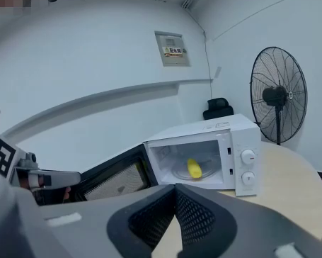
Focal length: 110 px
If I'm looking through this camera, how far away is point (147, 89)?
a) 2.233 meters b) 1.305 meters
b)

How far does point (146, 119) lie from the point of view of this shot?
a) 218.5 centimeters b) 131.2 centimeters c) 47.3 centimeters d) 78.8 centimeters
b)

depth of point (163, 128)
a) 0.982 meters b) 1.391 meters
b)

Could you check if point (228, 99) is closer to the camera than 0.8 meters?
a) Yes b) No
b)

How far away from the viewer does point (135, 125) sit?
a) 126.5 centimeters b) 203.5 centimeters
a)

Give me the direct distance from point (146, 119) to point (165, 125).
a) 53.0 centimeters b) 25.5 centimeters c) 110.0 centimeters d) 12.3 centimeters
b)

